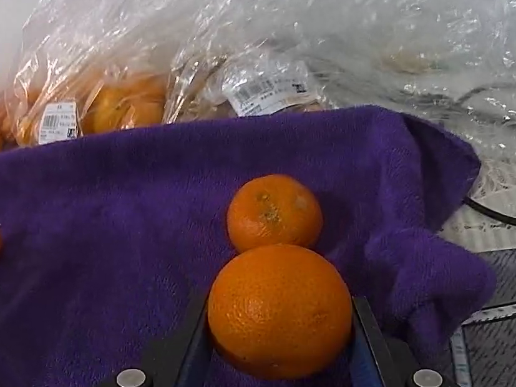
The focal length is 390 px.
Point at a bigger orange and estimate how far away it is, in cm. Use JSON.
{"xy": [279, 303], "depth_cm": 9.5}
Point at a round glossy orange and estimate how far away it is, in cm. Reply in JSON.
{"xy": [272, 210], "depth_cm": 15.6}
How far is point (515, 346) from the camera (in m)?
0.124
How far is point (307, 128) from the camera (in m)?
0.194
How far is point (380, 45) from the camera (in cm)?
24.2
